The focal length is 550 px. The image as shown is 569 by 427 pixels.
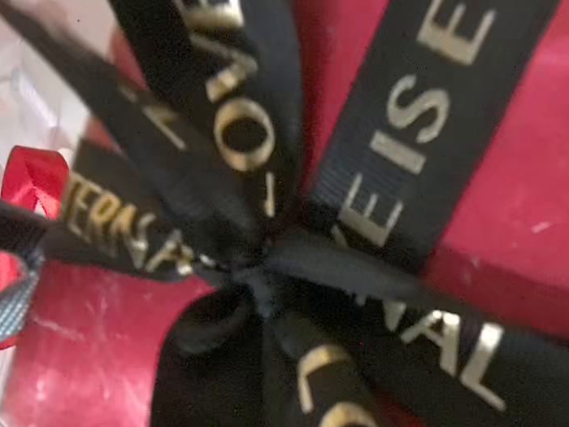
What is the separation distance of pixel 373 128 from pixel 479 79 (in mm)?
17

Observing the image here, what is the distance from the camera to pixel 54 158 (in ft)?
1.07

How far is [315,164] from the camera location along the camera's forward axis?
9.1 cm

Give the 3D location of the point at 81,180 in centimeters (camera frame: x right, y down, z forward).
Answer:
(-3.6, -0.5, 11.3)

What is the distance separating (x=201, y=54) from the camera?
0.328ft

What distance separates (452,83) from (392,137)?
12 millimetres

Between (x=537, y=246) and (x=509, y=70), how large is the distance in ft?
0.08

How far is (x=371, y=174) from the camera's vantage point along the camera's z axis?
8.6 centimetres

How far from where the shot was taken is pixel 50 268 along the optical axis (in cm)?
11.9

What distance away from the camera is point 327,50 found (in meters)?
0.09

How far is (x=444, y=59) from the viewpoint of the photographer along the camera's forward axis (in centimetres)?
8.3

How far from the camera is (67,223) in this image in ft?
0.37

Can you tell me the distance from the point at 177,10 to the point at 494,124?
2.18 inches

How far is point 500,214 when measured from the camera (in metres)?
0.07

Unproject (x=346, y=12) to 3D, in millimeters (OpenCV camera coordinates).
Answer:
(11, -29, 93)

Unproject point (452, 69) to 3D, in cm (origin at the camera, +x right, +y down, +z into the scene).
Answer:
(2.6, -2.0, 8.3)
